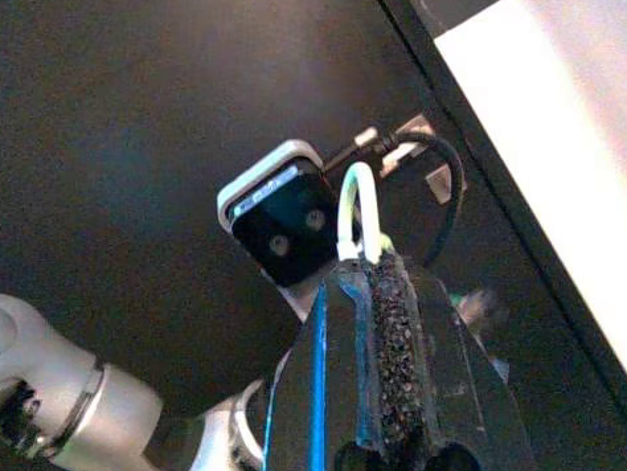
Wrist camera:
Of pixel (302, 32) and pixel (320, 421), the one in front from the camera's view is pixel (320, 421).
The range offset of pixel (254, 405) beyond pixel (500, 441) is 277 mm.
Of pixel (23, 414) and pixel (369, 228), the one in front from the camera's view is pixel (369, 228).
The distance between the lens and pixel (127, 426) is 337 mm.
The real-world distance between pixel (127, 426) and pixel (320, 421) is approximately 306 mm.
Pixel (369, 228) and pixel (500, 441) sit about 64 mm from each other.
